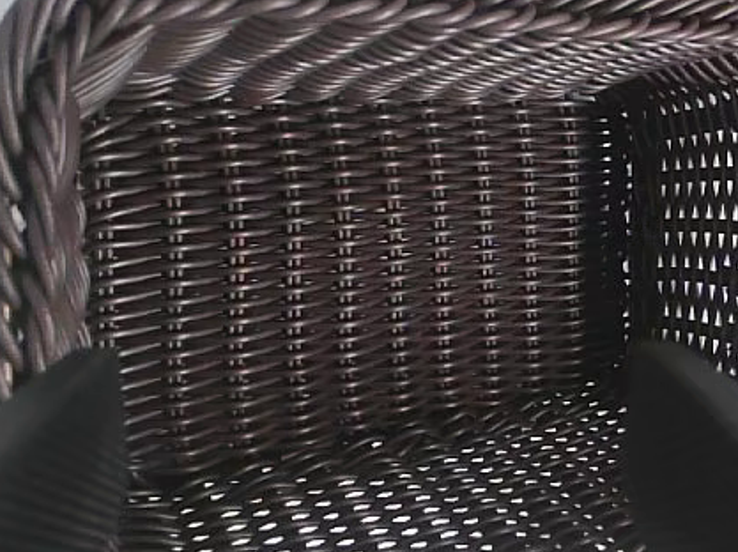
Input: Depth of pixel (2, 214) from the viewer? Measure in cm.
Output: About 17.0 centimetres.
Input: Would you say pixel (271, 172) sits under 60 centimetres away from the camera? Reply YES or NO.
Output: YES.
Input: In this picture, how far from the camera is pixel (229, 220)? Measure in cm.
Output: About 28.6 centimetres.
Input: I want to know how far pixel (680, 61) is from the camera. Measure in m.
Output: About 0.291 metres.
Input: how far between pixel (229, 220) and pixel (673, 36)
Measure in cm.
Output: About 14.2 centimetres.
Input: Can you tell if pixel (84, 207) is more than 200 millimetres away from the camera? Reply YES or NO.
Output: YES.
